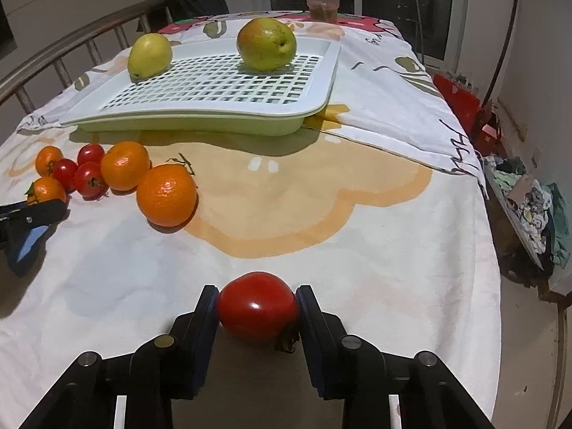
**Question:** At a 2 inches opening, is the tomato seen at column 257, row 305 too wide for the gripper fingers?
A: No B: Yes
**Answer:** A

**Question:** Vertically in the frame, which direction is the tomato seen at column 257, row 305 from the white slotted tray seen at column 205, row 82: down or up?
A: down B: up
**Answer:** A

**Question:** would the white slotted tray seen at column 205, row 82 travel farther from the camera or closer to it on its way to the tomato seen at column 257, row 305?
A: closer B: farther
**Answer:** A

